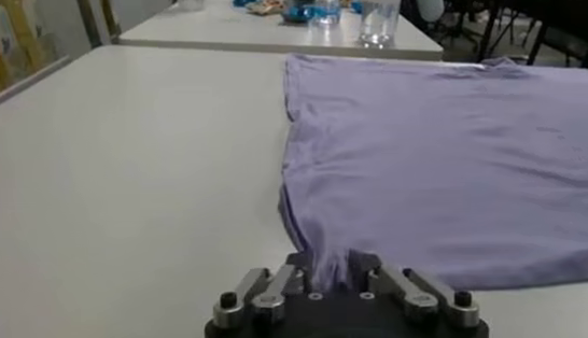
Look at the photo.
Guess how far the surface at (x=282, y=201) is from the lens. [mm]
283 mm

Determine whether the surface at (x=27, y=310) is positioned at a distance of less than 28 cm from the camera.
yes

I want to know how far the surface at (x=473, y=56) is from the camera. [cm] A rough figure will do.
306 cm

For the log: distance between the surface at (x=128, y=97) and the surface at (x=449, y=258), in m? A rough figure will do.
0.40 m

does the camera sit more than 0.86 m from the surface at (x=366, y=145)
no

